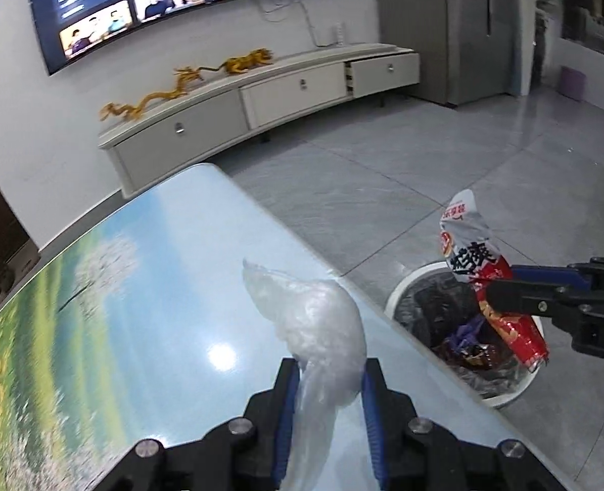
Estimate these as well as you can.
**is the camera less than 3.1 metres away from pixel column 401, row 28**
Yes

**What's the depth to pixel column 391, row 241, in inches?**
It's about 35.2 inches away.

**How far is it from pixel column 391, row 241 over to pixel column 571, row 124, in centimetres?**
I'd say 207.8 centimetres.

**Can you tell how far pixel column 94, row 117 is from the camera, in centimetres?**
113.6 centimetres or so.

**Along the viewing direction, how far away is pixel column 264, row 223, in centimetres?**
I'd say 29.1 centimetres.

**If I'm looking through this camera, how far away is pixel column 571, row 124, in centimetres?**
It's 154.4 centimetres away.

